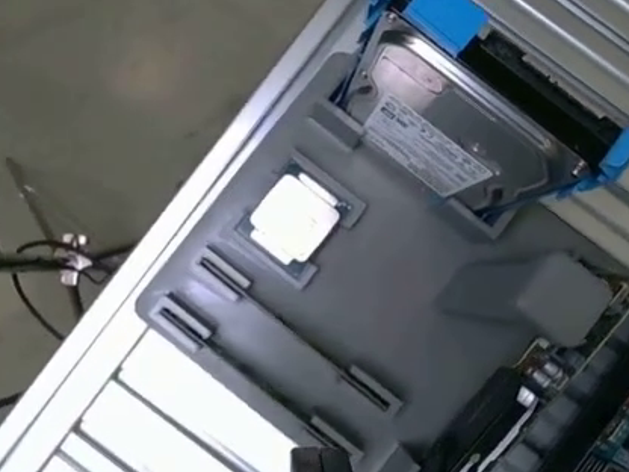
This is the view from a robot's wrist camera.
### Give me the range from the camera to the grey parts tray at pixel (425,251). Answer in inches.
I'd say 15 inches.

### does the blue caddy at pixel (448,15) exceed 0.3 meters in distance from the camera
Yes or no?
No

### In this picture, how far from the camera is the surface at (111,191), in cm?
Roughly 121 centimeters.

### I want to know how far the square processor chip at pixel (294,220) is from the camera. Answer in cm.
Around 35 centimeters.

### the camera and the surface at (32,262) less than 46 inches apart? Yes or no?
Yes

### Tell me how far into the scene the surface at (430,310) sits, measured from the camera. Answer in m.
I'd estimate 0.37 meters.

